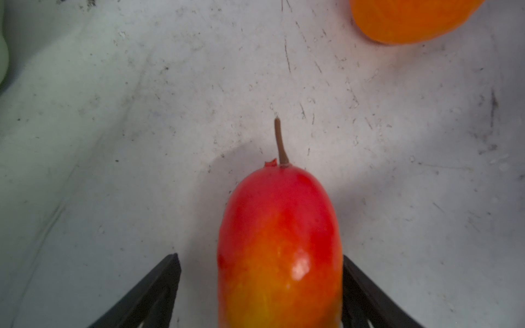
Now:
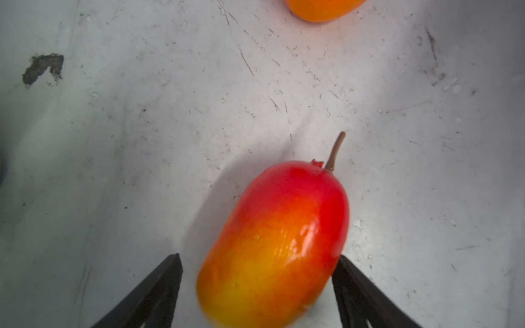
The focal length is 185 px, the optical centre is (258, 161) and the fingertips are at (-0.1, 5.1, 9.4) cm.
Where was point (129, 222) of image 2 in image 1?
[115, 177]
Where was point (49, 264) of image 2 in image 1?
[24, 189]
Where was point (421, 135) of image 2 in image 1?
[448, 201]
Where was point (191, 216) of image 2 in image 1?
[180, 196]
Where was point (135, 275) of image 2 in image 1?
[105, 232]
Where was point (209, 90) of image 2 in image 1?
[239, 72]
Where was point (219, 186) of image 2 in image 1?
[218, 175]
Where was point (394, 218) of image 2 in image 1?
[389, 278]
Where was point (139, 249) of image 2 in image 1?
[117, 207]
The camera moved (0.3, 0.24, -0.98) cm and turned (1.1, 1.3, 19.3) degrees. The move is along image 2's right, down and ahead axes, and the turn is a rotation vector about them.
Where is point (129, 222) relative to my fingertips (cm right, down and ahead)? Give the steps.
Same point in image 1: (115, 177)
Lens distortion: small
Corrected for the turn = (115, 177) rotated by (-1.1, -1.3, -19.3) degrees = (122, 229)
Disparity in x = 122 - 129 = -7 px, too small to triangulate
Estimated depth ≈ 11.6 cm
Right of the camera ≈ -8.1 cm
Down from the camera ≈ 3.6 cm
Offset = (right, down, depth) - fingertips = (-8.1, 3.6, 11.6) - (-0.1, 5.1, 9.4) = (-8.0, -1.5, 2.2) cm
Is that point where the fingertips would close? no
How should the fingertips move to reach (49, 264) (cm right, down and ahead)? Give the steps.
Same point in image 1: (24, 189)
Lens distortion: small
Corrected for the turn = (24, 189) rotated by (-1.1, -1.3, -19.3) degrees = (35, 273)
Disparity in x = 35 - 49 = -14 px
Pixels from centre = 35 - 258 = -223 px
Depth = (focal length × move right - pixels from centre × move ahead) / disparity = (185 × 0.3 - (-223) × (-0.98)) / (-14) = (55.5 - 218.54) / (-14) = -163.04 / (-14) = 11.6 cm
Right of the camera ≈ -13.2 cm
Down from the camera ≈ 6.1 cm
Offset = (right, down, depth) - fingertips = (-13.2, 6.1, 11.6) - (-0.1, 5.1, 9.4) = (-13.1, 1.0, 2.2) cm
Is that point where the fingertips would close? no
